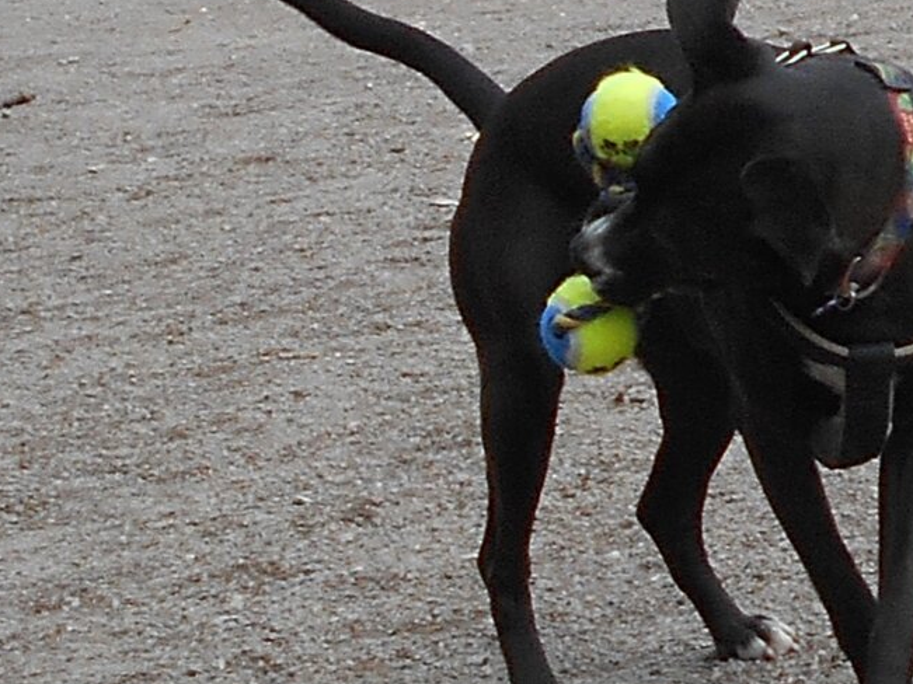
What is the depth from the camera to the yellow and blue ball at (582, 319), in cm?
333.0
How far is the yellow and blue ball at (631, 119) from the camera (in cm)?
325.6
